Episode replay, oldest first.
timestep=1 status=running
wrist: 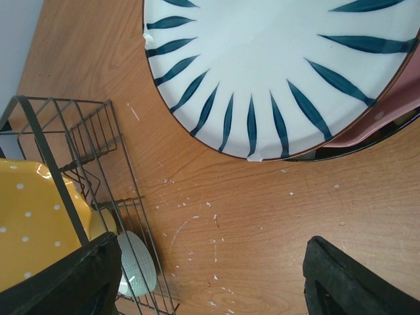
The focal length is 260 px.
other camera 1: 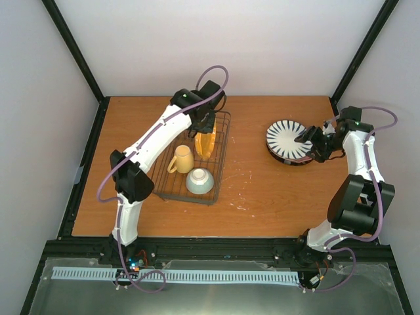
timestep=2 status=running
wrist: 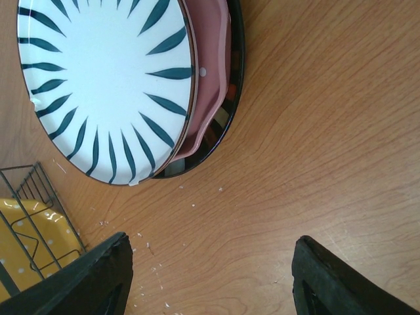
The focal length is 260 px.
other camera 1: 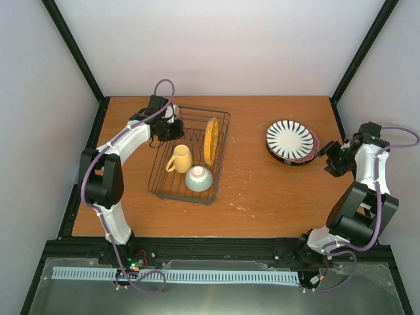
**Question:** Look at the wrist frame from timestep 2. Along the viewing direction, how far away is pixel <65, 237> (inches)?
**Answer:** 16.5 in.

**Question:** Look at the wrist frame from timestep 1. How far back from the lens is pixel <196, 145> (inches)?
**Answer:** 12.1 in.

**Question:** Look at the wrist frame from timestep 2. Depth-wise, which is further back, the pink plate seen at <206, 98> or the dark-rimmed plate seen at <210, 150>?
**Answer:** The dark-rimmed plate.

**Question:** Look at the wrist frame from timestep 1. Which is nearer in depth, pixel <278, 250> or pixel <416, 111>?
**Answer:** Pixel <416, 111>.

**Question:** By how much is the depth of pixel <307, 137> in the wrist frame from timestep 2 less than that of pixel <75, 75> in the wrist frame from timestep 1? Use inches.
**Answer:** 10.2 in.

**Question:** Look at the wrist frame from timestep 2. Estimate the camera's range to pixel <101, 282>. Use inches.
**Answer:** 2.9 in.

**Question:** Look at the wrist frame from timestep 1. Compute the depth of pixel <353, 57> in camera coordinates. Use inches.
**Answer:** 5.9 in.

